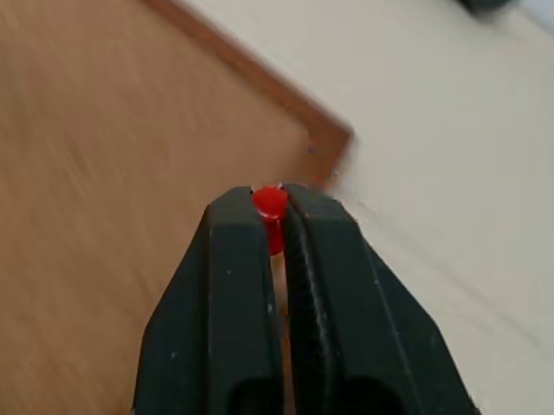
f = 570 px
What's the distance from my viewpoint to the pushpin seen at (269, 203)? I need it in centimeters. Roughly 9.3 cm
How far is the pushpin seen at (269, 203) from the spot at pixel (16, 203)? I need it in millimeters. Roughly 95 mm
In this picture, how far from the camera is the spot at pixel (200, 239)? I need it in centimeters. Roughly 8.0 cm
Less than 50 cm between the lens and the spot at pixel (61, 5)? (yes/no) Yes
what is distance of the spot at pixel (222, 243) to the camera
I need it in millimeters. Roughly 75 mm
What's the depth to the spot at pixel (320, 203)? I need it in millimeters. Roughly 89 mm
